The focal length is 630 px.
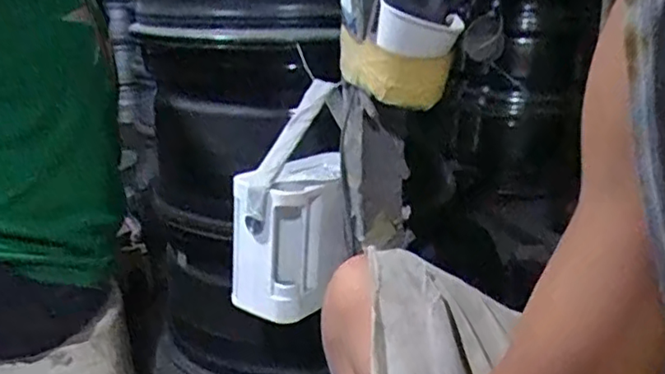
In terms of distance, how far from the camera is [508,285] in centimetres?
152.4

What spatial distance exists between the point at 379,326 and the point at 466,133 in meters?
1.21

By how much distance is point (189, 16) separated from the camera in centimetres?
85.2

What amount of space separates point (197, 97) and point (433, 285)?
0.48 m

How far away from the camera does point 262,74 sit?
2.827ft

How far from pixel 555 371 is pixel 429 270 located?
0.668ft

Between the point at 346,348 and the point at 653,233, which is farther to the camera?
the point at 346,348

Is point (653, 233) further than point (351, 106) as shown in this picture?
No

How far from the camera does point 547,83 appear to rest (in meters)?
1.72

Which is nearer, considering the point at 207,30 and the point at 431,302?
the point at 431,302

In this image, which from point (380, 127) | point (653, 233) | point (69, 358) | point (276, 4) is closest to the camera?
point (653, 233)

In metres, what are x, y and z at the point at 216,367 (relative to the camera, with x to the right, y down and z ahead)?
(-0.188, 0.292, 1.021)

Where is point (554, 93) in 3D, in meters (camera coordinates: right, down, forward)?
(0.609, -0.257, 1.736)

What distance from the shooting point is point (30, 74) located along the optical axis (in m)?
0.73

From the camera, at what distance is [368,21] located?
628 mm

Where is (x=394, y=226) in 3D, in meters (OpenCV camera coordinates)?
(0.071, 0.045, 0.718)

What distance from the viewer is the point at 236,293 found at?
2.402 feet

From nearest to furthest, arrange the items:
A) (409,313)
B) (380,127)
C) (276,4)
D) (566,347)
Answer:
(566,347) → (409,313) → (380,127) → (276,4)

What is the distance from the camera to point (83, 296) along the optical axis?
0.77m

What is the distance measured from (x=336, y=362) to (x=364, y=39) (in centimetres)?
31.3

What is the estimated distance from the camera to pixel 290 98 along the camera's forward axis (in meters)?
0.92

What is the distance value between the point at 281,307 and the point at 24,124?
15.33 inches

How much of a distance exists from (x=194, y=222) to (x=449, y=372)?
0.56 meters
